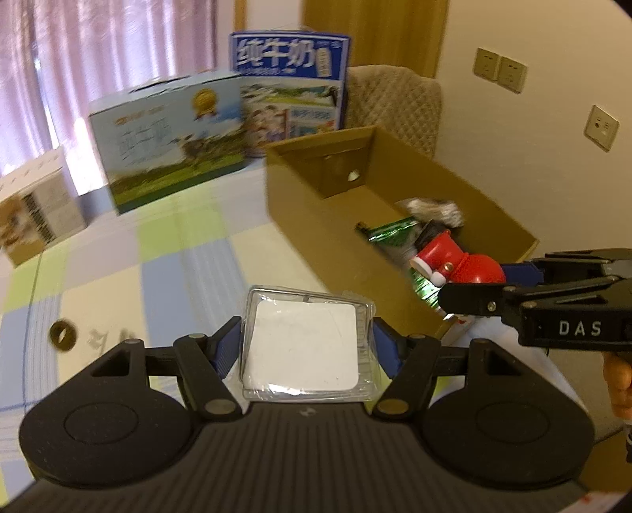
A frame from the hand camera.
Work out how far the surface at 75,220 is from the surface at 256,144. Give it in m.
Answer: 0.405 meters.
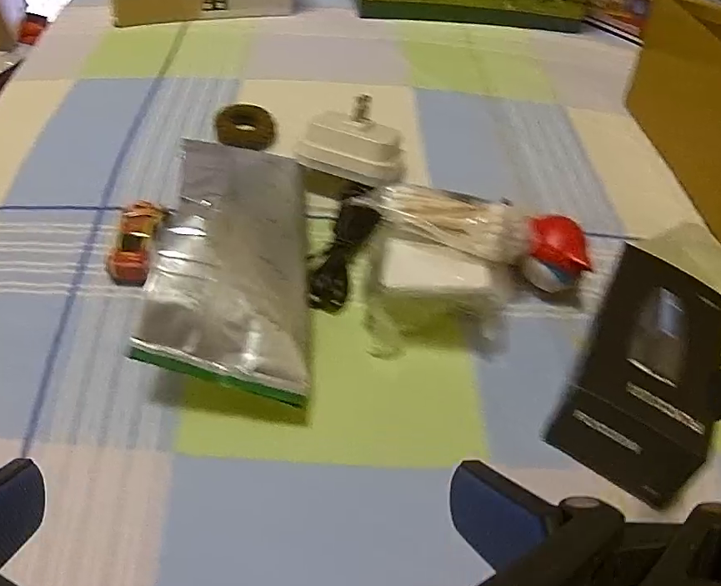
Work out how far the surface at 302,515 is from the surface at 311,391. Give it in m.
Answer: 0.067 meters.
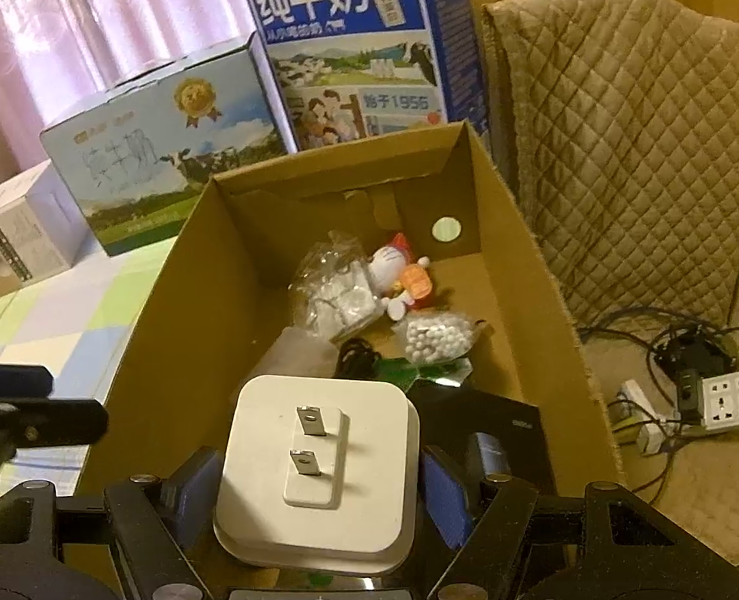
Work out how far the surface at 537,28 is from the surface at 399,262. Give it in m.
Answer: 0.338 meters.
